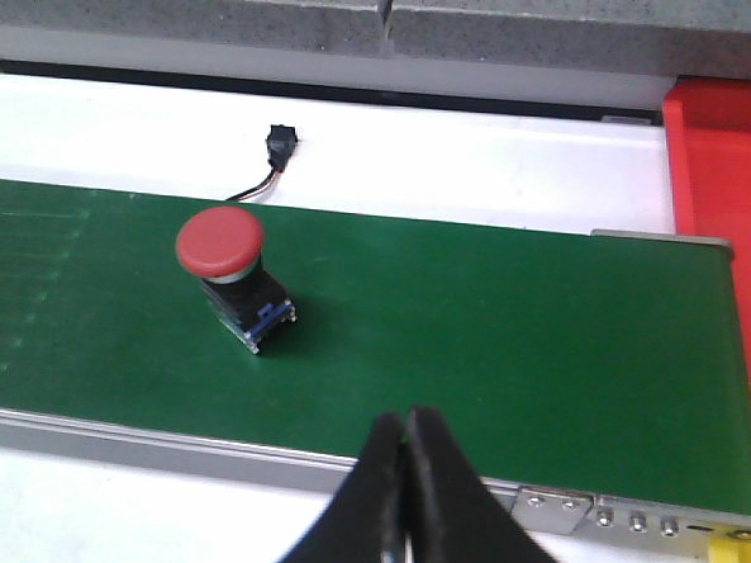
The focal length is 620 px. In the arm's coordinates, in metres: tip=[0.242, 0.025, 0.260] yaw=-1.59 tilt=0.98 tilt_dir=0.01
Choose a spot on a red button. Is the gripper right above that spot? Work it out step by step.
Red button: at (218, 244)
Spot straight below the gripper: below the picture
Offset right in the picture ~ -0.083 m
Offset up in the picture ~ 0.125 m
Picture right, in the arm's axes = (cos(yaw), sin(yaw)) = (cos(-1.59), sin(-1.59)) = (-0.019, -1.000)
Picture up, in the arm's axes = (-sin(yaw), cos(yaw)) = (1.000, -0.019)
Move = offset right * picture right + offset up * picture up = -0.083 * (-0.019, -1.000) + 0.125 * (1.000, -0.019) = (0.127, 0.081) m
Goal = tip + move = (0.242, 0.025) + (0.127, 0.081) = (0.369, 0.106) m
Length of the move = sqrt(0.127**2 + 0.081**2) = 0.151 m
Lined up (within 0.02 m)? 0.151 >= 0.02, so no
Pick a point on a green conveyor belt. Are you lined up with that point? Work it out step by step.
Green conveyor belt: at (578, 360)
Spot straight below the gripper: below the picture
Offset right in the picture ~ 0.077 m
Offset up in the picture ~ 0.113 m
Picture right, in the arm's axes = (cos(yaw), sin(yaw)) = (cos(-1.59), sin(-1.59)) = (-0.019, -1.000)
Picture up, in the arm's axes = (-sin(yaw), cos(yaw)) = (1.000, -0.019)
Move = offset right * picture right + offset up * picture up = 0.077 * (-0.019, -1.000) + 0.113 * (1.000, -0.019) = (0.112, -0.079) m
Goal = tip + move = (0.242, 0.025) + (0.112, -0.079) = (0.354, -0.054) m
Length of the move = sqrt(0.112**2 + (-0.079)**2) = 0.137 m
Lined up (within 0.02 m)? 0.137 >= 0.02, so no
